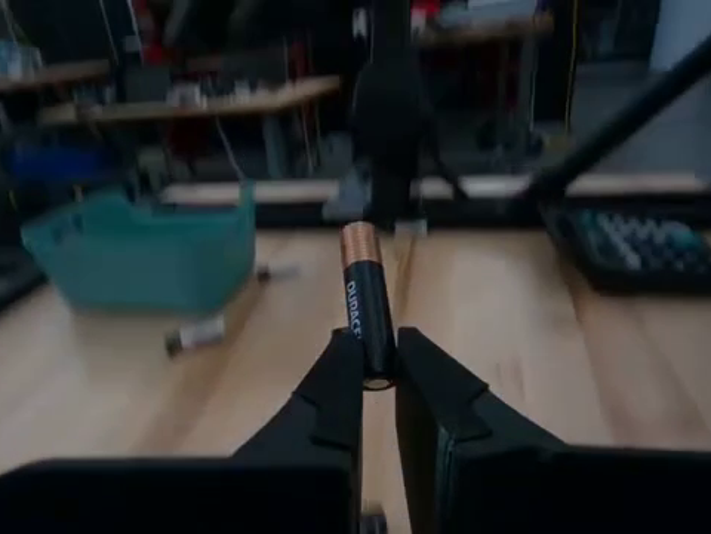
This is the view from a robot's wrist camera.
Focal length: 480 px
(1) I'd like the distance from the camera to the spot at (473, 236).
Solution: 527 millimeters
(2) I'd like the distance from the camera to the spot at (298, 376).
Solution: 339 millimeters
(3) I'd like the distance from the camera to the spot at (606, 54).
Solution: 4937 millimeters
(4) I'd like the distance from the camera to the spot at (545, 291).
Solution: 417 millimeters
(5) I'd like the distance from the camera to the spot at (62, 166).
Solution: 2703 millimeters
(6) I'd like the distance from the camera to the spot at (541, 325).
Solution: 373 millimeters
